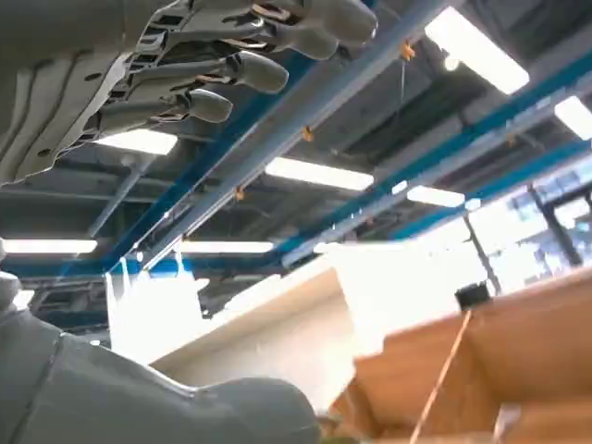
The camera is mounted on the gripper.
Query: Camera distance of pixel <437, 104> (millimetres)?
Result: The camera is 3004 millimetres from pixel <437, 104>.
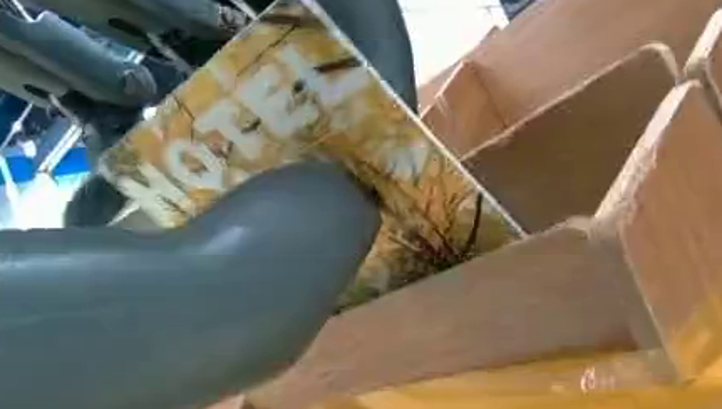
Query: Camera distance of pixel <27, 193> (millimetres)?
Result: The camera is 4122 millimetres from pixel <27, 193>.
